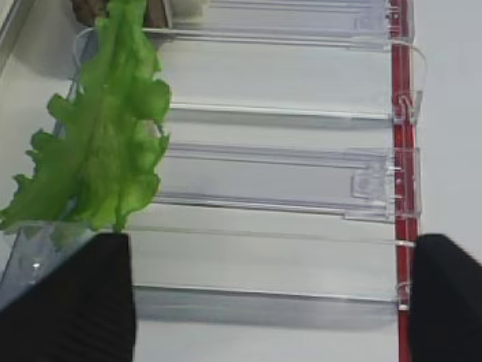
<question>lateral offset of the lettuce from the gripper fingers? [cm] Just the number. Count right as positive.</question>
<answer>-6.9</answer>
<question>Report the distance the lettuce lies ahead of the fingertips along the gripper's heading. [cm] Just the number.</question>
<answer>14.0</answer>
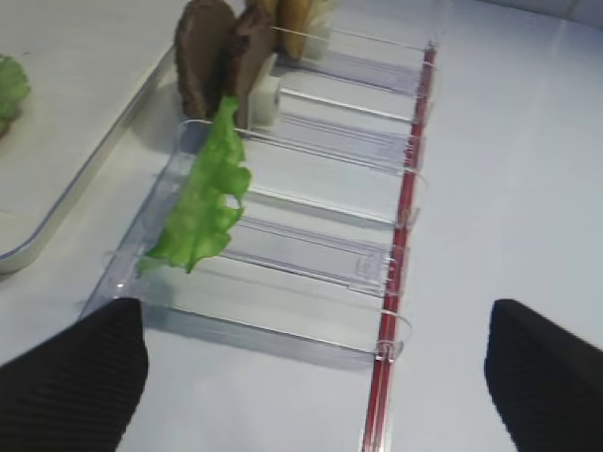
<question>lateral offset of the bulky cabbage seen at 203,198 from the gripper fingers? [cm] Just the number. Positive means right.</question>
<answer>-6.2</answer>
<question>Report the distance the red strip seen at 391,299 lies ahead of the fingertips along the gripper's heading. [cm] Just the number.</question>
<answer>18.0</answer>
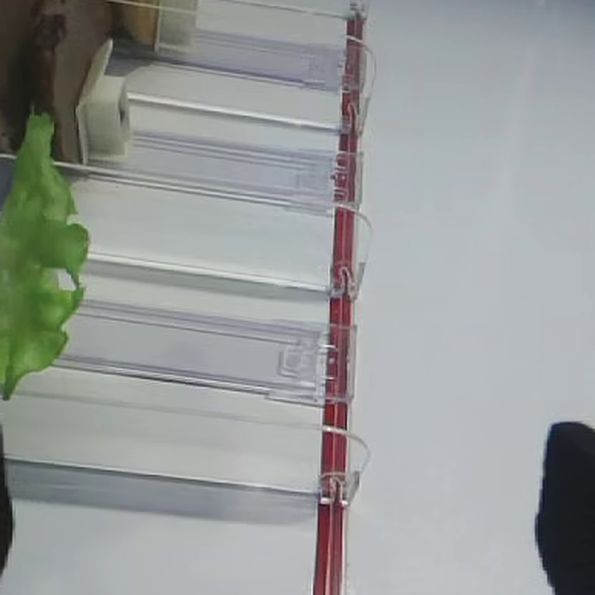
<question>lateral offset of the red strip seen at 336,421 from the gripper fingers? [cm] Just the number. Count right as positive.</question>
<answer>2.5</answer>
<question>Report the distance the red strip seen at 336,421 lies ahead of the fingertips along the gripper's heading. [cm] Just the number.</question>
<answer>18.0</answer>
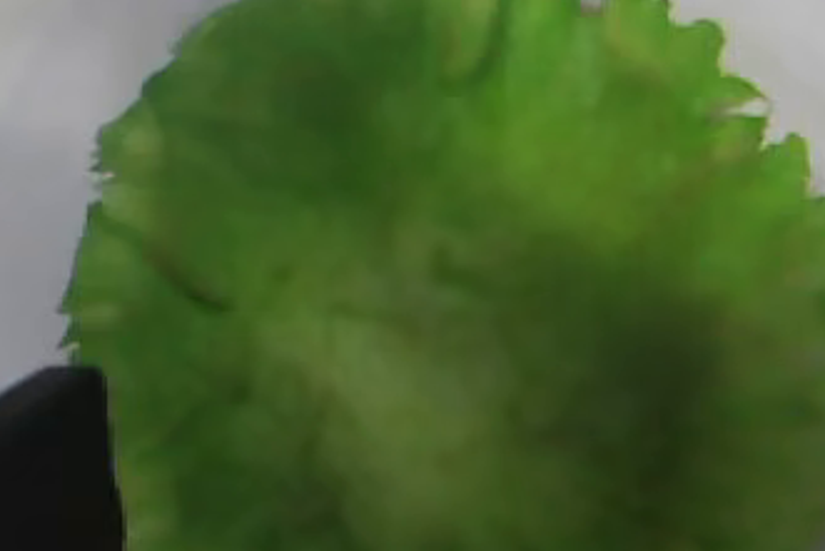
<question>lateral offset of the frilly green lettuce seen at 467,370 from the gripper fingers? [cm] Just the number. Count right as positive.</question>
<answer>-1.0</answer>
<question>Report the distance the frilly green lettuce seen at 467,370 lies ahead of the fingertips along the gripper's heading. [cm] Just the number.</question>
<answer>4.3</answer>
